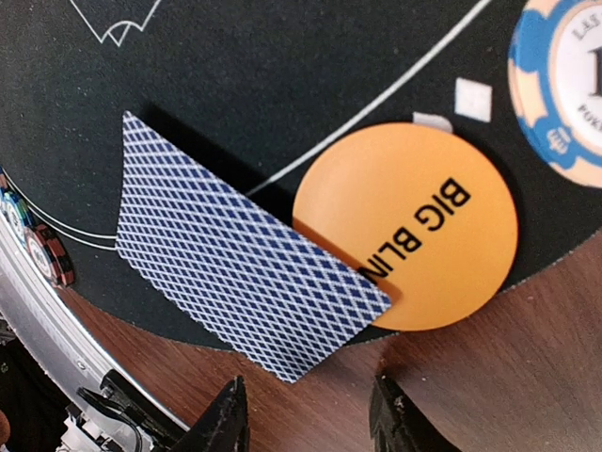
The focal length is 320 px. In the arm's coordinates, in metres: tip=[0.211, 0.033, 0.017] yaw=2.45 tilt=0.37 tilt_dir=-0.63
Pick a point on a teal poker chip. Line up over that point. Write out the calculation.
Teal poker chip: at (555, 54)
Going straight down, the gripper lands at: (322, 371)
Gap right in the image ~ 0.045 m
Gap up in the image ~ 0.097 m
Image right, in the arm's axes = (cos(yaw), sin(yaw)) = (cos(2.45), sin(2.45)) = (-0.770, 0.638)
Image up, in the arm's axes = (-sin(yaw), cos(yaw)) = (-0.638, -0.770)
Move = gap right * image right + gap up * image up = 0.045 * (-0.770, 0.638) + 0.097 * (-0.638, -0.770) = (-0.097, -0.046) m
New position = tip + move = (0.211, 0.033) + (-0.097, -0.046) = (0.114, -0.013) m
Length of the move = sqrt((-0.097)**2 + (-0.046)**2) = 0.107 m
Already lined up (within 0.02 m)? 0.107 >= 0.02, so no
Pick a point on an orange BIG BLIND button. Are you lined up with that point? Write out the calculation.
Orange BIG BLIND button: at (402, 200)
Going straight down, the gripper lands at: (322, 371)
Gap right in the image ~ 0.019 m
Gap up in the image ~ 0.066 m
Image right, in the arm's axes = (cos(yaw), sin(yaw)) = (cos(2.45), sin(2.45)) = (-0.770, 0.638)
Image up, in the arm's axes = (-sin(yaw), cos(yaw)) = (-0.638, -0.770)
Move = gap right * image right + gap up * image up = 0.019 * (-0.770, 0.638) + 0.066 * (-0.638, -0.770) = (-0.057, -0.039) m
New position = tip + move = (0.211, 0.033) + (-0.057, -0.039) = (0.154, -0.006) m
Length of the move = sqrt((-0.057)**2 + (-0.039)**2) = 0.069 m
Lined up (within 0.02 m)? 0.069 >= 0.02, so no
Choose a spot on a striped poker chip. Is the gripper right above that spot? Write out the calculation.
Striped poker chip: at (49, 254)
Going straight down, the gripper lands at: (322, 371)
Gap right in the image ~ -0.147 m
Gap up in the image ~ 0.020 m
Image right, in the arm's axes = (cos(yaw), sin(yaw)) = (cos(2.45), sin(2.45)) = (-0.770, 0.638)
Image up, in the arm's axes = (-sin(yaw), cos(yaw)) = (-0.638, -0.770)
Move = gap right * image right + gap up * image up = -0.147 * (-0.770, 0.638) + 0.020 * (-0.638, -0.770) = (0.100, -0.109) m
New position = tip + move = (0.211, 0.033) + (0.100, -0.109) = (0.311, -0.076) m
Length of the move = sqrt(0.100**2 + (-0.109)**2) = 0.148 m
Lined up (within 0.02 m)? 0.148 >= 0.02, so no
